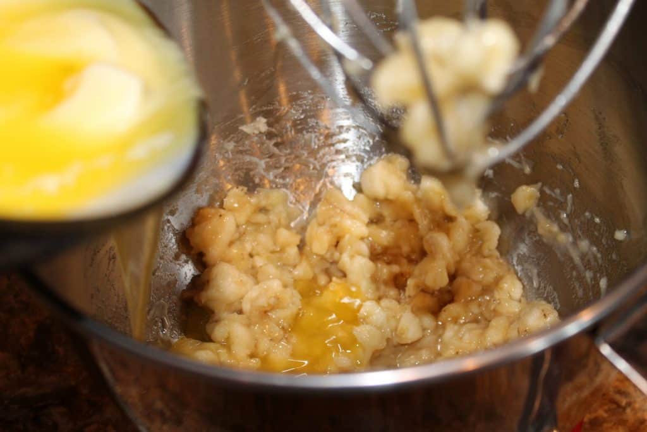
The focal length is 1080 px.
[INFO] the banana chunk on whisk at (454,85) aperture needed: 42mm
[INFO] the yellow melted butter at (322,329) physical width: 27mm
[INFO] depth at the melted butter at (138,266): 362mm
